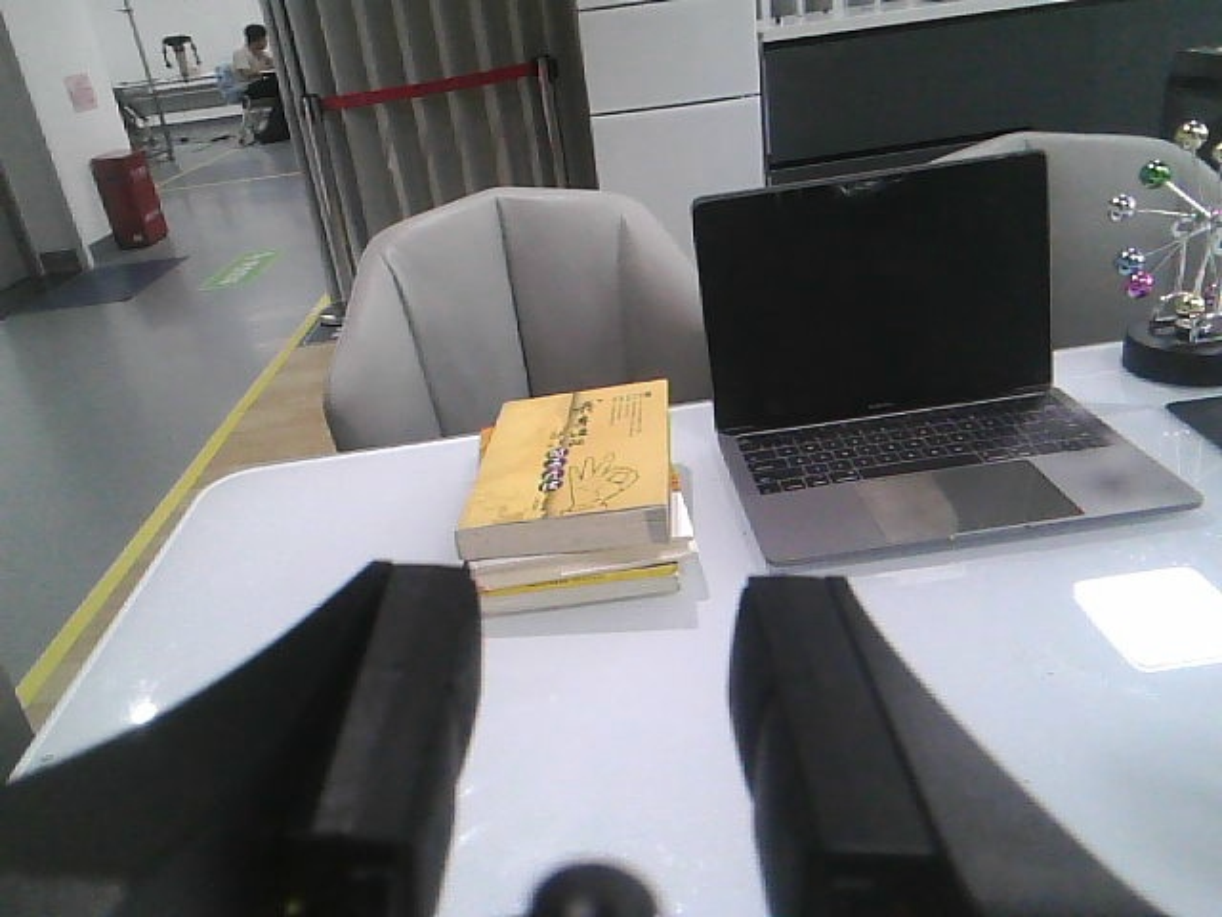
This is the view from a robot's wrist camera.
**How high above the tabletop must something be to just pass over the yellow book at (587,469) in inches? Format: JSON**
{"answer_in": 2.7}

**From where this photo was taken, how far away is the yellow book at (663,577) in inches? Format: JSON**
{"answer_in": 24.9}

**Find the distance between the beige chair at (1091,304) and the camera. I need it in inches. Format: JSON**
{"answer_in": 41.4}

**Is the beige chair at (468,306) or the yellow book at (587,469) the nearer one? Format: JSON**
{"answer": "yellow book"}

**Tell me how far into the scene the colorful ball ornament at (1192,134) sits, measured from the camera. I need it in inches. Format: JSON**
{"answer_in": 30.6}

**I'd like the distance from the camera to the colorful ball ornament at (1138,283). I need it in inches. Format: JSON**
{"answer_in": 32.7}

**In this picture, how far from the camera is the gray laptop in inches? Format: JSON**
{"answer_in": 32.1}

